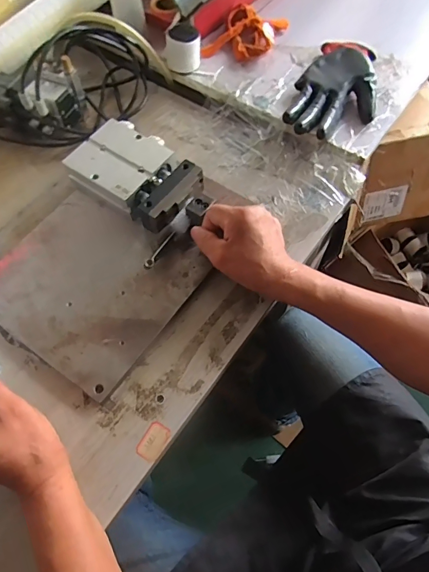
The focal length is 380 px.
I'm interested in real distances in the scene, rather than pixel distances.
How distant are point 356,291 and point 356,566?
0.299 meters

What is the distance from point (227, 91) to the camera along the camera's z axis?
1.995 feet

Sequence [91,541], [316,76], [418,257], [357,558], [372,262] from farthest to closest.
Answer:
[418,257] → [372,262] → [316,76] → [357,558] → [91,541]

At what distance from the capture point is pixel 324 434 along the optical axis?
507mm

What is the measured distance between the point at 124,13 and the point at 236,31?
0.176 meters

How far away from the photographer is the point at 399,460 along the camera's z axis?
0.464 meters

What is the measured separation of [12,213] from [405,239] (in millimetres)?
1076

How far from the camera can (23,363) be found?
431 millimetres

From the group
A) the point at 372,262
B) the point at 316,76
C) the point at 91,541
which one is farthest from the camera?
the point at 372,262

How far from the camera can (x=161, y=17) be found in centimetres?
66.9

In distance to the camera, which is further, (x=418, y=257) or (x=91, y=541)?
(x=418, y=257)

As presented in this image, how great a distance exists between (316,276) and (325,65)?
36.7cm

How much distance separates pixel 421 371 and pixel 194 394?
237 millimetres

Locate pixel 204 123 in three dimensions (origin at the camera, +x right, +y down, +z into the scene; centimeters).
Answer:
(-1.5, -24.4, 60.5)

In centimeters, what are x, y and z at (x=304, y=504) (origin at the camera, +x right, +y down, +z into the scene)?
(12.1, 29.4, 48.7)

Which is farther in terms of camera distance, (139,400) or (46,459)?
(139,400)

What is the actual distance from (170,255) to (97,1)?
0.446 meters

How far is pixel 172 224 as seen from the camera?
1.549 ft

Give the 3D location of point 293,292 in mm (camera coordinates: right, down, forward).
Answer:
(84, 8, 405)

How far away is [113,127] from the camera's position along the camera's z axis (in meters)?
0.540

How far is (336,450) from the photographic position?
0.490 meters

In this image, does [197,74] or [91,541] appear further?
[197,74]

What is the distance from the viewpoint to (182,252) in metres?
0.475
